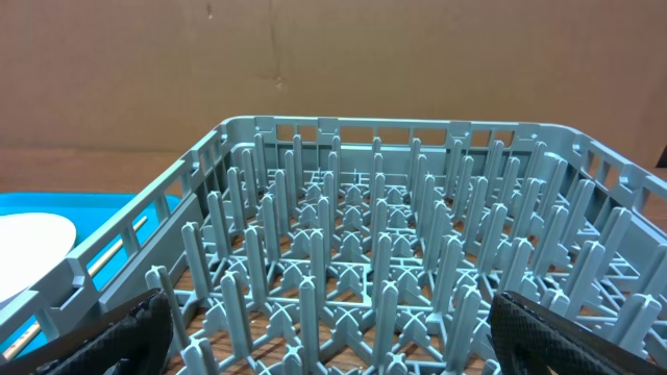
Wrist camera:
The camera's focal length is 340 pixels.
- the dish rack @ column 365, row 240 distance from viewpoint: 14.8 inches
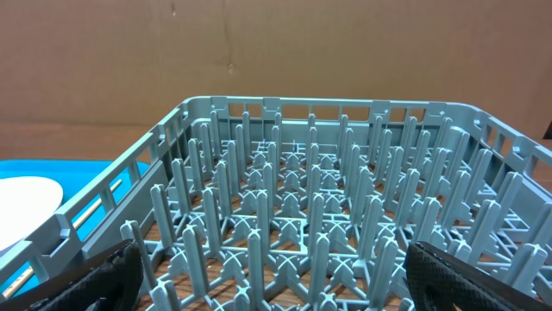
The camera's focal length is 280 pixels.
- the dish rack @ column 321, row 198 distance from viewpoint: 10.6 inches
